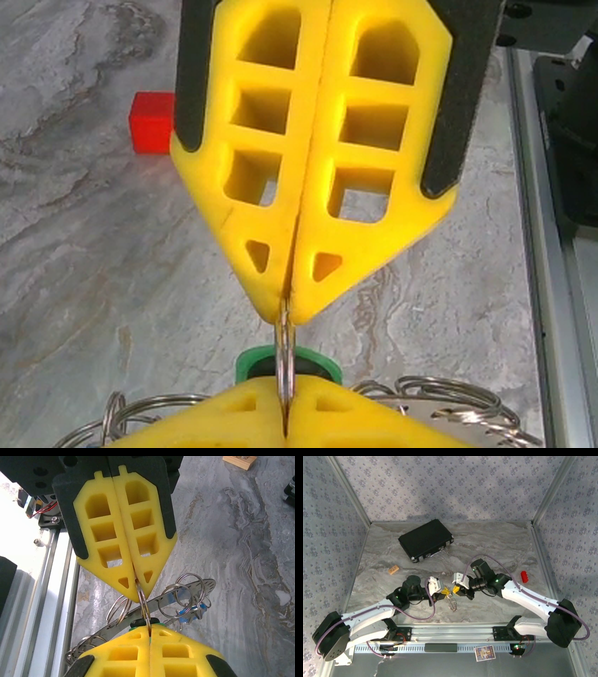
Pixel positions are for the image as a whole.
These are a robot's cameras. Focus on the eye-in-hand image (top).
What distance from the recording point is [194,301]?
28.5 centimetres

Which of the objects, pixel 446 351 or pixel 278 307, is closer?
pixel 278 307

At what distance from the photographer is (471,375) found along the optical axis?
0.884 ft

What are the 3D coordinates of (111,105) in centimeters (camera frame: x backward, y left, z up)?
(-39.2, 13.6, 8.6)

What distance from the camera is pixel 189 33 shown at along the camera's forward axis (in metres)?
0.092

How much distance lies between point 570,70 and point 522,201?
0.538ft

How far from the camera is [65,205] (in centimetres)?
32.3

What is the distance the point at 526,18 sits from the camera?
0.412ft

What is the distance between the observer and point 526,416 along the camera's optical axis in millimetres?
258

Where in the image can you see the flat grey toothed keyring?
(479, 420)

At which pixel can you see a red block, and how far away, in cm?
[151, 123], 34.2 cm

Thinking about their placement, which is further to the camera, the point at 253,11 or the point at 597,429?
the point at 597,429

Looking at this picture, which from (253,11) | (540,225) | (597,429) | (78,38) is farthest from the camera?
(78,38)

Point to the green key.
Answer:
[316,362]

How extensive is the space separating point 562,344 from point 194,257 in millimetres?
196

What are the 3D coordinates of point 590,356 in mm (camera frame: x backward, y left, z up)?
(-283, -145, -66)

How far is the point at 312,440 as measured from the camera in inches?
2.78

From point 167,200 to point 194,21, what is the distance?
0.818 feet

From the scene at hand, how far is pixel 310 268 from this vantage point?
9.8 centimetres

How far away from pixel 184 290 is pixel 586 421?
0.658ft
